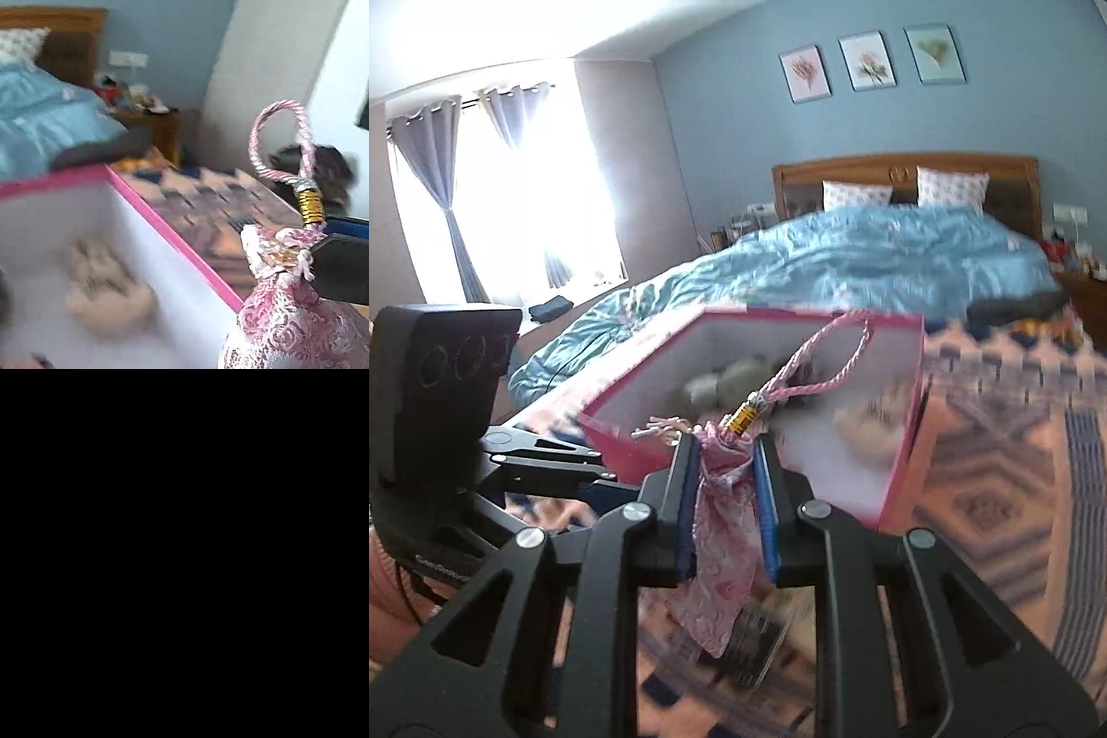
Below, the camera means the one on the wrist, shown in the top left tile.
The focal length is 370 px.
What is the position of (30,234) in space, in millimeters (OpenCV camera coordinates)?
(-147, 37, 326)

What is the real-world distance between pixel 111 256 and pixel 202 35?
2248mm

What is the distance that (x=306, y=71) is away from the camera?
182.8 centimetres

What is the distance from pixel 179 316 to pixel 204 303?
3.8 cm

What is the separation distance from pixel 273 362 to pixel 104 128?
1.149 metres

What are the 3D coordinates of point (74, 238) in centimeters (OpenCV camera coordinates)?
(-11.2, 4.8, 35.8)

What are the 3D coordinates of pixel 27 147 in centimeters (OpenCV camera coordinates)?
(-44.8, -13.0, 98.7)

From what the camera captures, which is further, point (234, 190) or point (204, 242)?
point (234, 190)

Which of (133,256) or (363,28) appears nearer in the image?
(133,256)

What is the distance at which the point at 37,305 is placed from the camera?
12.13 inches

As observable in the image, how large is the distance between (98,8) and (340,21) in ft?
4.231

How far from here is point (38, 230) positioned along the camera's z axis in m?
0.330

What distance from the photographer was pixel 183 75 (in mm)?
2406

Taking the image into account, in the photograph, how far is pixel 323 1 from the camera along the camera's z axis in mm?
1714

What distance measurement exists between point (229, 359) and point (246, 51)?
7.580 feet

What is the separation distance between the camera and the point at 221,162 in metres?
2.431

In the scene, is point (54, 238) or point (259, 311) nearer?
point (259, 311)

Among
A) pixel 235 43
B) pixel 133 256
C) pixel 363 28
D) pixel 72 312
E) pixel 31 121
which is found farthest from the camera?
pixel 235 43

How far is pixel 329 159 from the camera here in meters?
1.544

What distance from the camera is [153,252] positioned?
0.290 m

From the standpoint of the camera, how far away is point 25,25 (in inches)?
66.77

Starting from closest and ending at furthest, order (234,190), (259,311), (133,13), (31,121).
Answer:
(259,311), (234,190), (31,121), (133,13)

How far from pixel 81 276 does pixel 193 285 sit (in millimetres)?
113
